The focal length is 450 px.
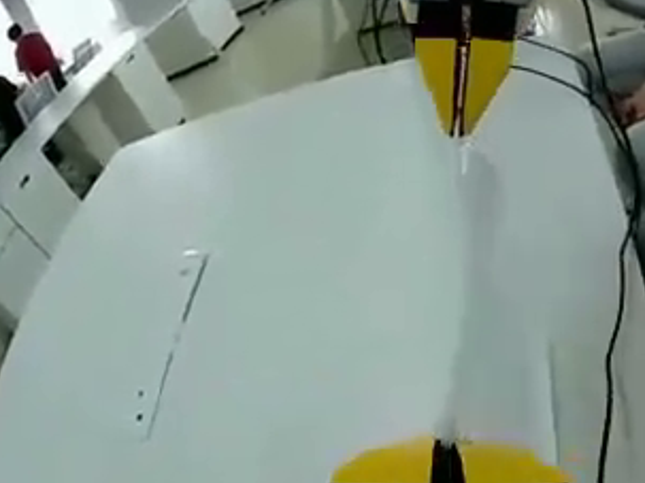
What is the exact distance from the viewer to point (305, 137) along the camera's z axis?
30.49 inches

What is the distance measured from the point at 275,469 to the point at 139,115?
2.988 m

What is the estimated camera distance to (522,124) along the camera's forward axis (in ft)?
1.837

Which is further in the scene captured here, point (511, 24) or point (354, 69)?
point (354, 69)

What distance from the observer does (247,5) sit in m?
4.614

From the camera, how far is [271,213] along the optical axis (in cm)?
67.4

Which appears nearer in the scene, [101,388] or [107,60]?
[101,388]

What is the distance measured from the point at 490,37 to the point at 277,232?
47.8 centimetres

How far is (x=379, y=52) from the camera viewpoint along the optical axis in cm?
256.6

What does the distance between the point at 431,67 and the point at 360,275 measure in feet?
1.133

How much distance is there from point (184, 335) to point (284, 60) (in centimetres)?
295.4

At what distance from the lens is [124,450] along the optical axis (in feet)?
1.684

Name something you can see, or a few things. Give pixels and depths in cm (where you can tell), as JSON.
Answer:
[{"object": "clear zip bag", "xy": [482, 292]}, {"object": "white table", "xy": [241, 356], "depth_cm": 52.3}]

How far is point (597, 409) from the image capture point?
0.305m

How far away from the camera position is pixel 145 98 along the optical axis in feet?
9.547

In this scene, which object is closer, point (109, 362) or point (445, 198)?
point (445, 198)

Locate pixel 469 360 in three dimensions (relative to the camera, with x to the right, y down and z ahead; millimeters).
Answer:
(132, 112, 392)

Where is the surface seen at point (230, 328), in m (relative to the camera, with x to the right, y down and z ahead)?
(-0.120, 0.109, 0.560)
